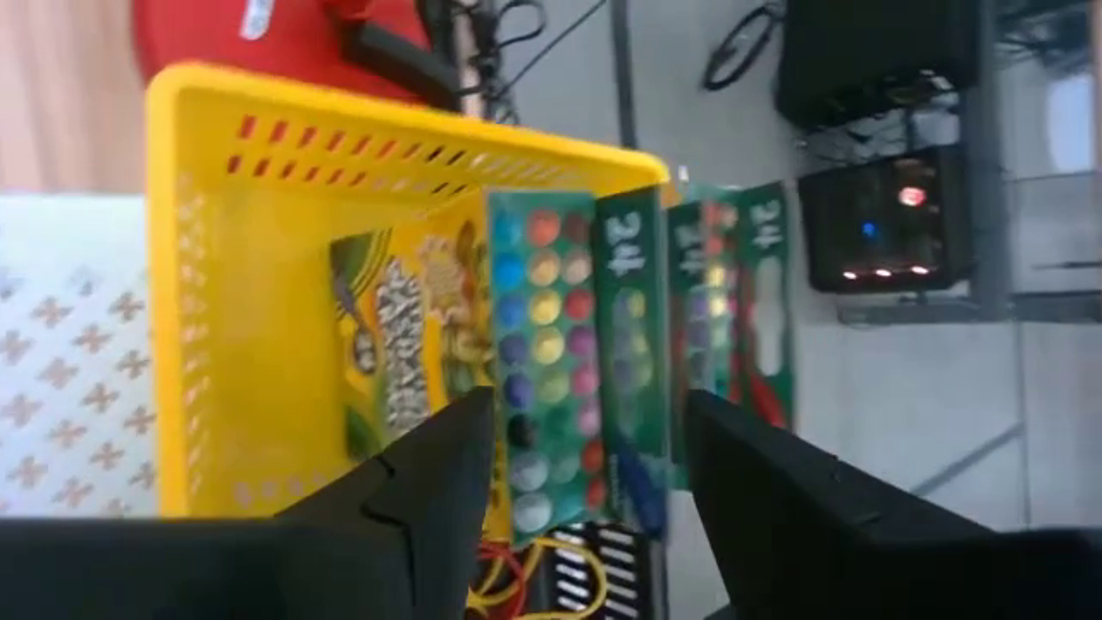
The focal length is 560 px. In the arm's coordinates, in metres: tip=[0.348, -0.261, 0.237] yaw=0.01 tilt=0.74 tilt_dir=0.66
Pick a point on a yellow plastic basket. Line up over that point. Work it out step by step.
Yellow plastic basket: at (226, 259)
Going straight down, the gripper lands at: (571, 403)
Error right in the image ≈ -0.054 m
Error up in the image ≈ 0.038 m
Image right, in the arm's axes = (cos(yaw), sin(yaw)) = (cos(0.01), sin(0.01)) = (1.000, 0.010)
Image up, in the arm's axes = (-sin(yaw), cos(yaw)) = (-0.010, 1.000)
Move = error right * image right + error up * image up = -0.054 * (1.000, 0.010) + 0.038 * (-0.010, 1.000) = (-0.054, 0.037) m
Goal = tip + move = (0.348, -0.261) + (-0.054, 0.037) = (0.294, -0.224) m
Distance to move = sqrt((-0.054)^2 + 0.037^2) = 0.065 m
Lined up to begin with (within 0.02 m)? 0.065 >= 0.02, so no
